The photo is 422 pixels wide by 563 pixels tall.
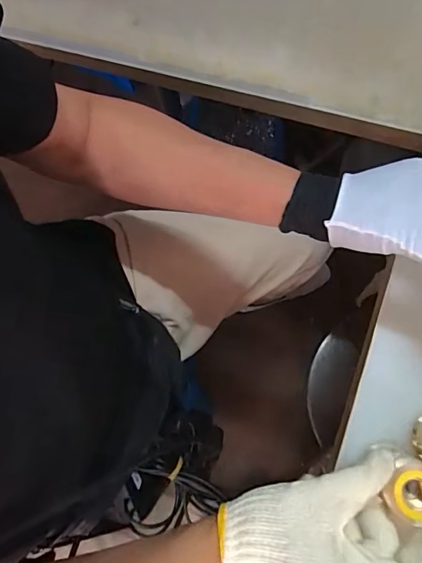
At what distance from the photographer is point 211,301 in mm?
621

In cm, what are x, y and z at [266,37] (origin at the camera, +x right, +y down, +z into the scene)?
(6.1, -27.3, 45.9)

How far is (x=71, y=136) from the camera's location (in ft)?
1.214

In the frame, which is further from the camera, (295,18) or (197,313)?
(197,313)

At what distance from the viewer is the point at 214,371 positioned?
1.121 metres

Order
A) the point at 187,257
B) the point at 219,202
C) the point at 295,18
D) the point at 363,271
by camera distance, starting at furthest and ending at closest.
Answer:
the point at 363,271 → the point at 187,257 → the point at 295,18 → the point at 219,202

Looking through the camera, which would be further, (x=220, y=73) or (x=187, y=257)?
(x=187, y=257)

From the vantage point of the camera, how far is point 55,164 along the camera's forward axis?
384 mm

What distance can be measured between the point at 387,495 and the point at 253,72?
412 millimetres

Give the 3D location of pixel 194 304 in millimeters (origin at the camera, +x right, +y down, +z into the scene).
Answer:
(-23, 28, 621)

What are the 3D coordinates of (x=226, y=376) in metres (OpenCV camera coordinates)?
(0.038, 0.224, 1.121)

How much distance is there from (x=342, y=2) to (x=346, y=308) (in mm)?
790

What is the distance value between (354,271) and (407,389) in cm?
71.7

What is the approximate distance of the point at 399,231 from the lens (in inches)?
12.39

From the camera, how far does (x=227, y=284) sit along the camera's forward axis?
0.611 metres

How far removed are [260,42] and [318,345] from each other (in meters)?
0.808

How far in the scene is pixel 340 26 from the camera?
1.459ft

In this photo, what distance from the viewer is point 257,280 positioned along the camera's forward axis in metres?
0.618

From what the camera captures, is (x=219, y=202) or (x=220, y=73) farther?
(x=220, y=73)

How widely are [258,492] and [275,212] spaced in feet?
0.705

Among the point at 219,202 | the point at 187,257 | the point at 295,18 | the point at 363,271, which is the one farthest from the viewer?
the point at 363,271

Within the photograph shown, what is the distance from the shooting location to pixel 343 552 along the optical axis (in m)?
0.318

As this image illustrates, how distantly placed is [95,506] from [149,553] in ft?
0.347
